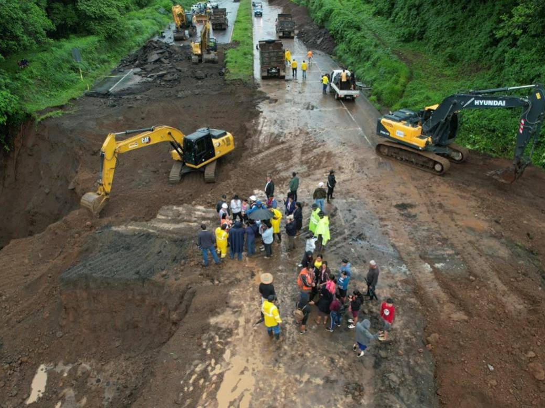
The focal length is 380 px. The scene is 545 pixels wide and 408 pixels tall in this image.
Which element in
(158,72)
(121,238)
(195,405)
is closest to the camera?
(195,405)

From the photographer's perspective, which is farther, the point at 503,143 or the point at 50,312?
the point at 503,143

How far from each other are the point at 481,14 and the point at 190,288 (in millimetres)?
25177

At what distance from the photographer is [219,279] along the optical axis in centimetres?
1154

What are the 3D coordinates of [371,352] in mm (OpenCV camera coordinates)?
(2372, 3561, 9112)

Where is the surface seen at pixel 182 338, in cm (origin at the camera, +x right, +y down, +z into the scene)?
(-229, 343, 980)

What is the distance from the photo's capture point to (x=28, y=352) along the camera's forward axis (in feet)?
35.7

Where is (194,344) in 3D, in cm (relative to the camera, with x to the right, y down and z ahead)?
(-193, 349, 957)

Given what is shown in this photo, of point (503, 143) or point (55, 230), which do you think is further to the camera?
point (503, 143)

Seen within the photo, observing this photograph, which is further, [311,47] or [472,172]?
[311,47]

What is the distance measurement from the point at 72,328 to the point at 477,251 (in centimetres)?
1266

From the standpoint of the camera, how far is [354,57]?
104 ft

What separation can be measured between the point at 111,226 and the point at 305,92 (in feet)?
56.7

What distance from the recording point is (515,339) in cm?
938

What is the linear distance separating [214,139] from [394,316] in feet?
37.6

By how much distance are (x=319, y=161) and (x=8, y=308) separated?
13.3m

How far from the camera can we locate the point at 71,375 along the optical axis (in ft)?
34.3

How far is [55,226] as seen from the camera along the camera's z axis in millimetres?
14614

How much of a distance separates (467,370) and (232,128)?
664 inches

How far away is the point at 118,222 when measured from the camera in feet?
46.8

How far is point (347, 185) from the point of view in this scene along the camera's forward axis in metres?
16.3

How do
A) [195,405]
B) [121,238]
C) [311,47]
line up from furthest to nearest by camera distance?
1. [311,47]
2. [121,238]
3. [195,405]

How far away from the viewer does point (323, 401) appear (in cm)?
812
